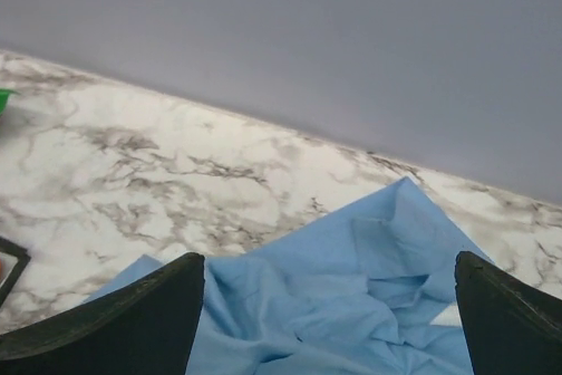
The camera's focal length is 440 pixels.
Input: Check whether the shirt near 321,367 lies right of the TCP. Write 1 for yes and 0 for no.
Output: 0
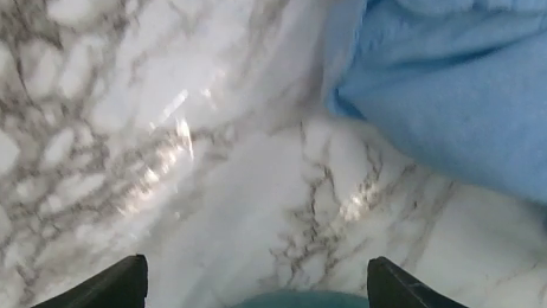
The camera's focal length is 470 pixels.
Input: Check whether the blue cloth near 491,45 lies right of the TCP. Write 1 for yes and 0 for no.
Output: 1
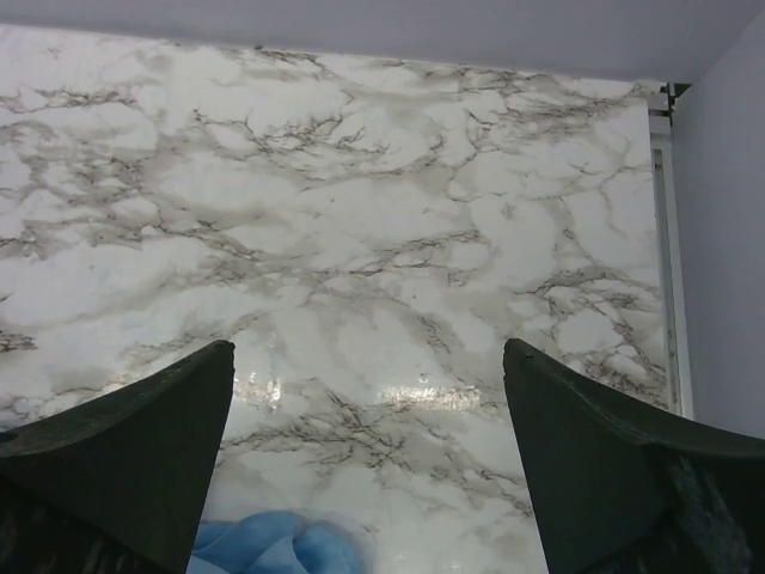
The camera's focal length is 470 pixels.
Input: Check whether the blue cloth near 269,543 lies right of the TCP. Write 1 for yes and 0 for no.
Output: 0
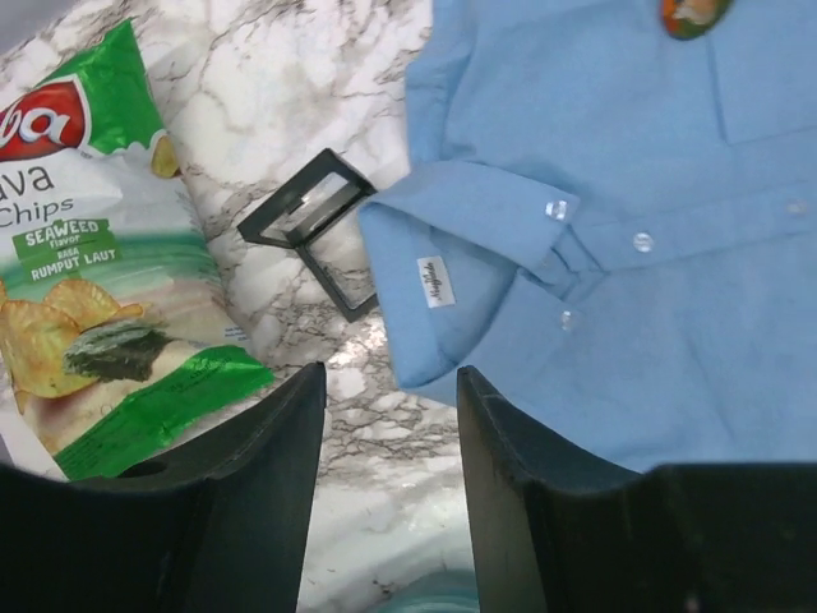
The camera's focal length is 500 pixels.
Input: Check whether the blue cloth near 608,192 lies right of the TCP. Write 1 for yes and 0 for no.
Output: 1
